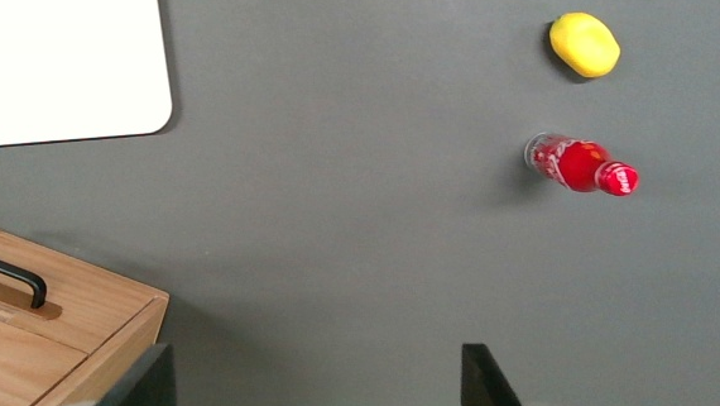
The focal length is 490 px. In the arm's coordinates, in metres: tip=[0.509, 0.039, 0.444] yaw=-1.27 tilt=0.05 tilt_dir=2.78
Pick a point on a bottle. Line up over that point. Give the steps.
Bottle: at (577, 163)
Spot straight below the gripper: (348, 167)
Error right in the picture ≈ 0.222 m
Error up in the picture ≈ 0.016 m
Picture right, in the arm's axes = (cos(yaw), sin(yaw)) = (cos(-1.27), sin(-1.27)) = (0.296, -0.955)
Picture up, in the arm's axes = (-sin(yaw), cos(yaw)) = (0.955, 0.296)
Move = error right * picture right + error up * picture up = 0.222 * (0.296, -0.955) + 0.016 * (0.955, 0.296) = (0.081, -0.207) m
Target = tip + move = (0.509, 0.039) + (0.081, -0.207) = (0.590, -0.168) m
Distance to move = sqrt(0.081^2 + (-0.207)^2) = 0.222 m
Lined up to begin with (within 0.02 m)? 0.222 >= 0.02, so no
